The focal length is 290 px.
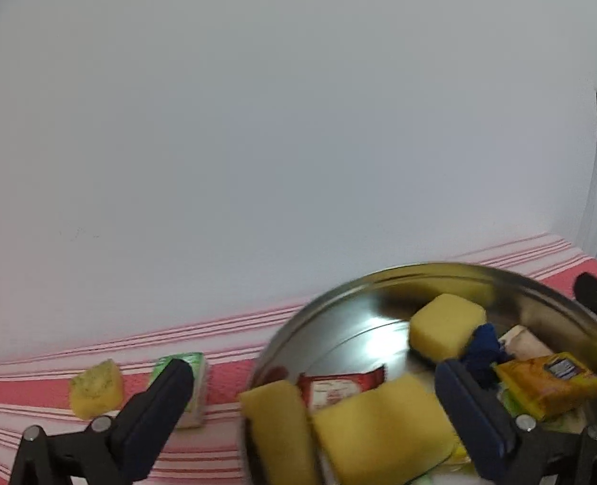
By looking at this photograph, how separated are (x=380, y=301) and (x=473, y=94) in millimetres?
296

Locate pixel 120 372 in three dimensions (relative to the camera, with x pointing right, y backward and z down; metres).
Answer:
(-0.208, -0.268, 0.141)

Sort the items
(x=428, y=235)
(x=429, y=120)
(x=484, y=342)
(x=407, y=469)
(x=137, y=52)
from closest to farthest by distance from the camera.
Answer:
(x=407, y=469), (x=484, y=342), (x=137, y=52), (x=429, y=120), (x=428, y=235)

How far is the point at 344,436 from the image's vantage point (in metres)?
0.134

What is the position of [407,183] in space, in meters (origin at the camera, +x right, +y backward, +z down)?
(0.130, -0.333, -0.073)

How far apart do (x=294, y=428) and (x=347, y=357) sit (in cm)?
9.7

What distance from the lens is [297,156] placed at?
11.92 inches

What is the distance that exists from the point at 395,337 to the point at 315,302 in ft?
0.278

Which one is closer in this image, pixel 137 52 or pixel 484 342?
pixel 484 342

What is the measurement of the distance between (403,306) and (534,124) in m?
0.377

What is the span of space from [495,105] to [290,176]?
30.0cm

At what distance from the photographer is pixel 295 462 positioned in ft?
0.404

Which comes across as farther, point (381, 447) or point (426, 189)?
point (426, 189)

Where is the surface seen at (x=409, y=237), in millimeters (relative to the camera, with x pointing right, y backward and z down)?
(144, -360, -9)

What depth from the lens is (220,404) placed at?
218 millimetres

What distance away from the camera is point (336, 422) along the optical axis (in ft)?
0.469

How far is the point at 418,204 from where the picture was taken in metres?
0.345

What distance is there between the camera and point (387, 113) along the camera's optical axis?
297 millimetres

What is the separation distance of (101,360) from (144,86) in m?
0.328

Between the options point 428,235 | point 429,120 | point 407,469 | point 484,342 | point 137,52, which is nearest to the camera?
point 407,469

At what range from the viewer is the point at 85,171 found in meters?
0.267

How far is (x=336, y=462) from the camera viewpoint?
0.396 ft

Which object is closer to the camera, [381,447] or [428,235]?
[381,447]
